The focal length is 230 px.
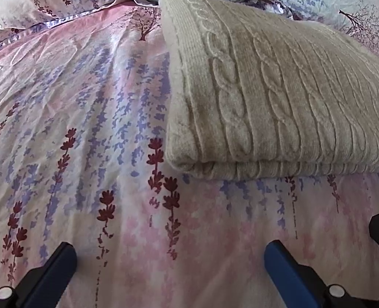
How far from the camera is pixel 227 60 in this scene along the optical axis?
0.381 feet

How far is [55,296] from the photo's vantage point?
69mm

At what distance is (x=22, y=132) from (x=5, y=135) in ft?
0.07

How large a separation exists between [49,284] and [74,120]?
0.390 ft

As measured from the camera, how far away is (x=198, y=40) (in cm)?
12.1

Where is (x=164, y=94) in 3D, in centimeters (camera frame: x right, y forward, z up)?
(-1.8, 16.4, 4.4)

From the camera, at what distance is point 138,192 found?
11.9 cm

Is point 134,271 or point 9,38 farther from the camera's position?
point 9,38

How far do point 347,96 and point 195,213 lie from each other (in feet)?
0.44

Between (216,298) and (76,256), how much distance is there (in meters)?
0.07

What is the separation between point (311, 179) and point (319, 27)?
19.1 cm

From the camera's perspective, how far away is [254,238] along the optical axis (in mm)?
110

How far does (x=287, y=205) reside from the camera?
122 millimetres

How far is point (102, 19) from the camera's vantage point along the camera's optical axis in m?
0.26

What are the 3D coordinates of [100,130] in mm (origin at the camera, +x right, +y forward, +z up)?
(-61, 147, 17)

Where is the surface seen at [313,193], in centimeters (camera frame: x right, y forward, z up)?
(8.0, 12.8, -2.3)

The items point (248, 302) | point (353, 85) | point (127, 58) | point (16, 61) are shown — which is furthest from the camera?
point (16, 61)

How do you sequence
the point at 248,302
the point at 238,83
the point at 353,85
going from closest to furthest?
1. the point at 248,302
2. the point at 238,83
3. the point at 353,85

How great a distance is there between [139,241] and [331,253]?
0.11 metres

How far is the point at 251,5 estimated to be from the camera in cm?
27.8

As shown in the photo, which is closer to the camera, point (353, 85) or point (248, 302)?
point (248, 302)

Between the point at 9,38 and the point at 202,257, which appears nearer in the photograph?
the point at 202,257

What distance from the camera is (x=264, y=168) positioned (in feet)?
0.41
